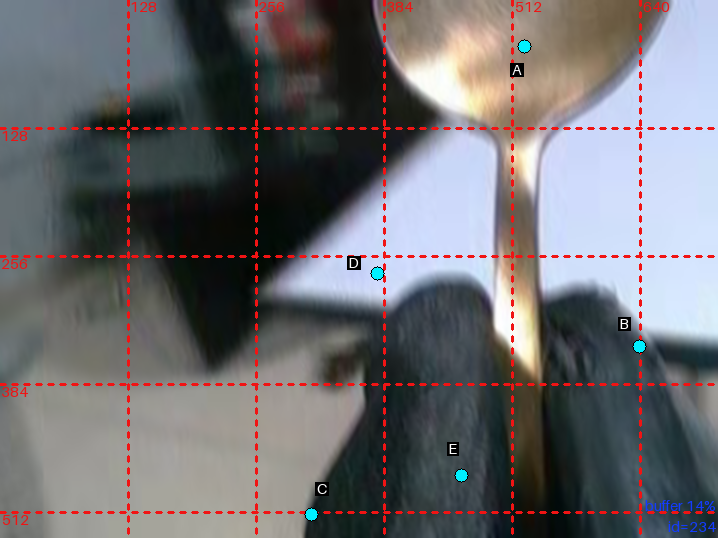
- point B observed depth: 3.1 inches.
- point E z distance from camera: 2.4 inches.
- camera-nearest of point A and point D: Point A.
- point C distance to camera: 2.8 inches.
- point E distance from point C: 0.6 inches.
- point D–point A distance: 11.4 inches.
